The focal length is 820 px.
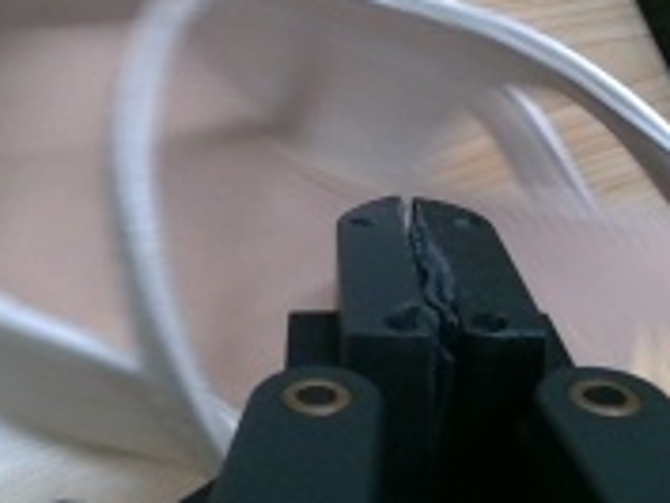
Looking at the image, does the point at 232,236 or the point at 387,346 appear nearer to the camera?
the point at 387,346

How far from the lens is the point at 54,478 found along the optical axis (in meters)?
0.14

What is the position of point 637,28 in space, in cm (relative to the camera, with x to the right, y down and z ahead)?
(7.3, -5.4, 19.9)

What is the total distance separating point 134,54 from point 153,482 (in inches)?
3.08

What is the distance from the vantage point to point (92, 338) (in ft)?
0.41

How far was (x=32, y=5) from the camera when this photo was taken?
0.513ft

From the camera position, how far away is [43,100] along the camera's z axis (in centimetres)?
15.2

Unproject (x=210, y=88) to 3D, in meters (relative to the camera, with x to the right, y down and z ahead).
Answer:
(-0.025, -0.032, 0.164)

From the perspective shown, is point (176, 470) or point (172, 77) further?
point (172, 77)

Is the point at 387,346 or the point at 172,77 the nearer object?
the point at 387,346

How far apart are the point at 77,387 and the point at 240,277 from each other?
4.1cm

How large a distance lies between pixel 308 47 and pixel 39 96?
2.07 inches

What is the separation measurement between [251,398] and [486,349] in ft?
0.08

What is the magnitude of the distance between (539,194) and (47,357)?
4.15 inches

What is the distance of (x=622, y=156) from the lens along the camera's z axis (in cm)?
18.7

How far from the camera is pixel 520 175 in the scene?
0.18 m

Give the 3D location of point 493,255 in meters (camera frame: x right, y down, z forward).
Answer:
(0.019, 0.000, 0.100)

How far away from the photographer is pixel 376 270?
0.10 m

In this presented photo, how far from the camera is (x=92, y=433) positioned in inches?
5.11

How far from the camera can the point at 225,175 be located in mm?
162

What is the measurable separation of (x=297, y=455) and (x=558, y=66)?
0.412 feet

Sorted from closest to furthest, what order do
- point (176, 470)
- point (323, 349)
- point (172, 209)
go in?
1. point (323, 349)
2. point (176, 470)
3. point (172, 209)

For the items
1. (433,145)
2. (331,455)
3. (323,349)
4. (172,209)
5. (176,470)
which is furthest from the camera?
(433,145)
